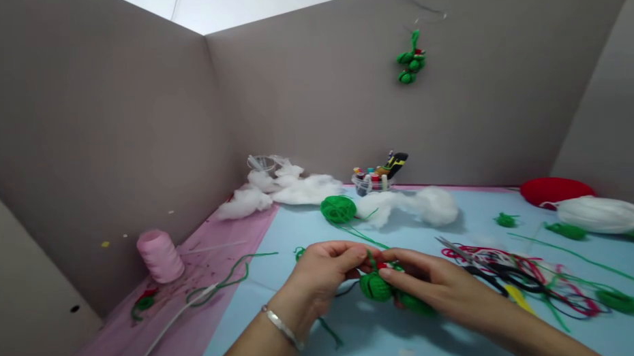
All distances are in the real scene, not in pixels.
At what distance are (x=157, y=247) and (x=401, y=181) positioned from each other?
26.35 inches

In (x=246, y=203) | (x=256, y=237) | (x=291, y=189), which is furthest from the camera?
(x=291, y=189)

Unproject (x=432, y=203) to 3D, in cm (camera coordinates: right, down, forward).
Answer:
(20.6, 5.9, 48.3)

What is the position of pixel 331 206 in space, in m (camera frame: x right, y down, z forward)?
(0.023, 0.079, 0.483)

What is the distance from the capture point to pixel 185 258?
0.38 metres

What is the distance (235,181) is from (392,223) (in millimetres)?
430

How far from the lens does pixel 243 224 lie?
1.608 ft

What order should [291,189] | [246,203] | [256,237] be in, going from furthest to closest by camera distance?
[291,189], [246,203], [256,237]

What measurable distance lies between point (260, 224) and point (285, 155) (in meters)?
0.29

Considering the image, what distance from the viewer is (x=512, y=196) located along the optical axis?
648mm

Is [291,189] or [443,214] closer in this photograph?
[443,214]

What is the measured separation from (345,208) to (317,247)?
196mm

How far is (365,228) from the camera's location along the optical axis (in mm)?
497

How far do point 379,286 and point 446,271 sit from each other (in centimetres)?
7.0

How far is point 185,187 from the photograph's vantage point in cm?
59.0

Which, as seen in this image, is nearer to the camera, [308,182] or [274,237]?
[274,237]

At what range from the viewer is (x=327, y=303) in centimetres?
25.6

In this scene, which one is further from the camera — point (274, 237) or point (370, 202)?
point (370, 202)

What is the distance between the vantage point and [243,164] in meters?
0.63

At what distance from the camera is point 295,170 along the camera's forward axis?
0.65m

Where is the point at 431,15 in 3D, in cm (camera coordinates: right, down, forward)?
(21.9, -42.8, 45.6)

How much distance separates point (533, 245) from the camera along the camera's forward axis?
0.47m

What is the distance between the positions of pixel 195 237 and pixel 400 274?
383 millimetres
